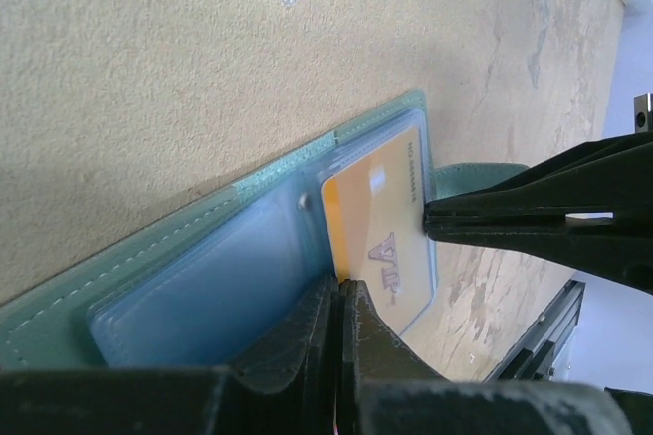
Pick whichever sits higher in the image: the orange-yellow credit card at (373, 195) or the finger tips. The orange-yellow credit card at (373, 195)
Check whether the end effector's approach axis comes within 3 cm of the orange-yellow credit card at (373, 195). Yep
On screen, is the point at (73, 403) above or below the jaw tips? Below
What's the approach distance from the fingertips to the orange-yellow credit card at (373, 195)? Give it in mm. 29 mm
